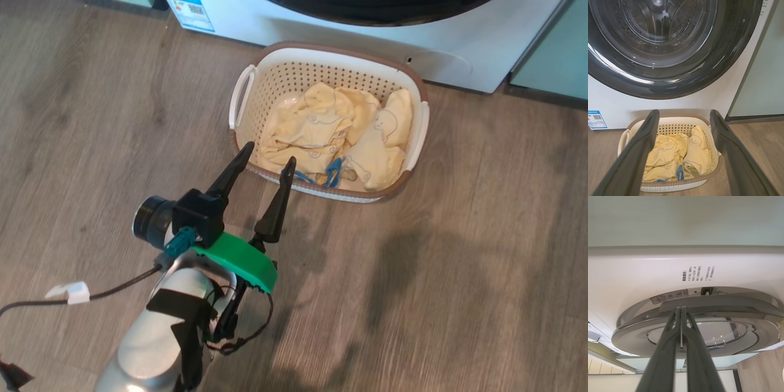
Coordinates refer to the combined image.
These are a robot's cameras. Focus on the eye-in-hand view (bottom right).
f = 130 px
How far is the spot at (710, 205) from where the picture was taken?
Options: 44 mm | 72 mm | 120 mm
120 mm
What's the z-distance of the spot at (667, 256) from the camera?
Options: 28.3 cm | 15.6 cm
15.6 cm
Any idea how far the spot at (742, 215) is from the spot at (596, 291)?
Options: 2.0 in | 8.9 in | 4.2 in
8.9 in
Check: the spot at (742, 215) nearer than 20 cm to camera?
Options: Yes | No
Yes
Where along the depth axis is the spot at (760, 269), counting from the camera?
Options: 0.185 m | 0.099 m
0.185 m
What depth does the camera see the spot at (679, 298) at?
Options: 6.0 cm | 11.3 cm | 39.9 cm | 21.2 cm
21.2 cm
